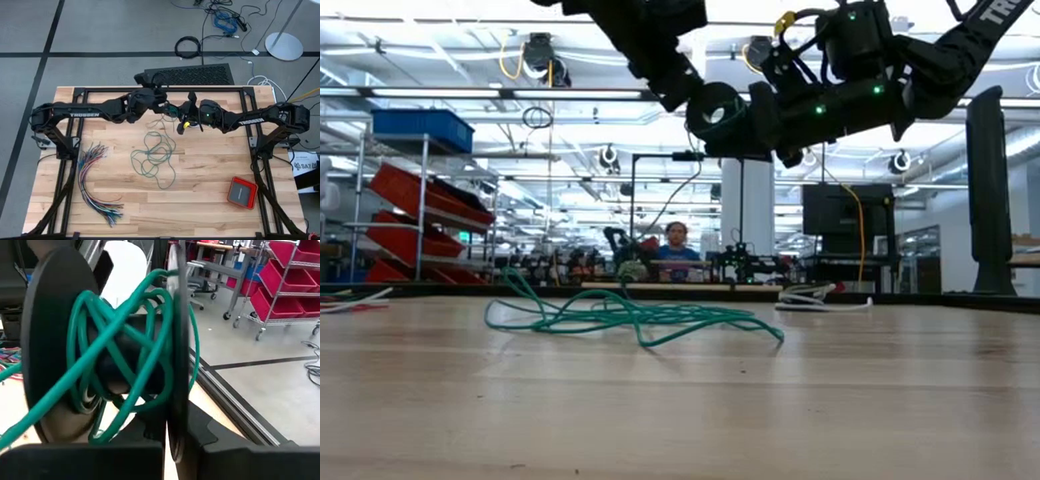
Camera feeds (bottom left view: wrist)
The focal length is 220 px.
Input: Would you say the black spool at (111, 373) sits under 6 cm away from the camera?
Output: Nope.
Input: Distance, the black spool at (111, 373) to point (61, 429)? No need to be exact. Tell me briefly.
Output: The straight-line distance between the black spool at (111, 373) and point (61, 429) is 3 cm.
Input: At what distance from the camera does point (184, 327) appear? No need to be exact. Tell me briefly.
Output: In this image, the depth of point (184, 327) is roughly 7 cm.
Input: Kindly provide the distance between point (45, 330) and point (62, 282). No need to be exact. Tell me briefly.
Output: A straight line from point (45, 330) to point (62, 282) would be 2 cm long.
